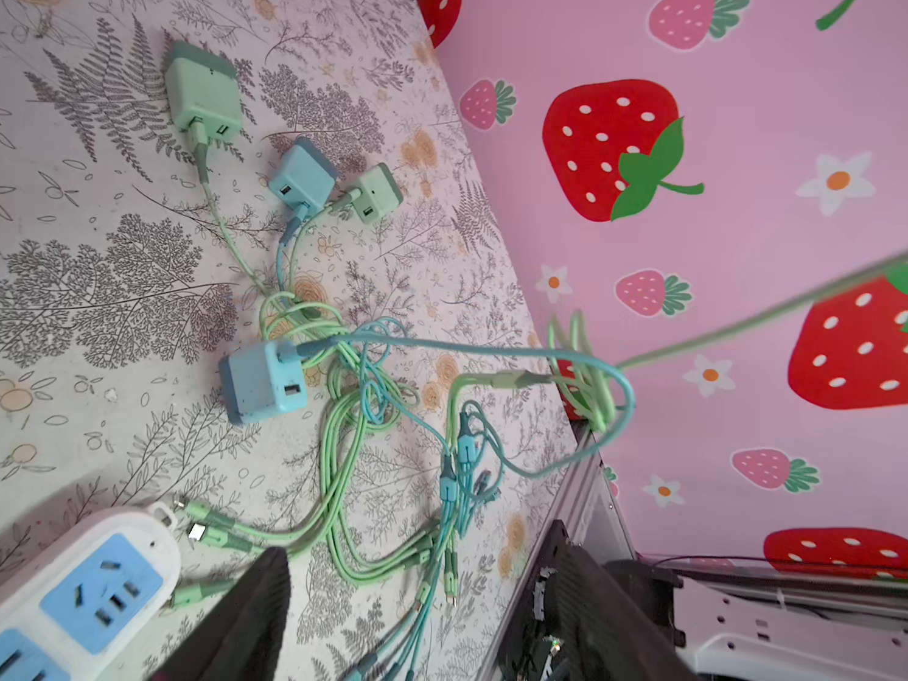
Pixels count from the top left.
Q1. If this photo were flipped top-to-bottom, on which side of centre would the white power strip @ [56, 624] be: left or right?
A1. left

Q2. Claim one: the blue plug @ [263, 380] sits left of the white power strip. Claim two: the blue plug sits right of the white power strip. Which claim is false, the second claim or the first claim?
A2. the first claim

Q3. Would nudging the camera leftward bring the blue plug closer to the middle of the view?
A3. yes

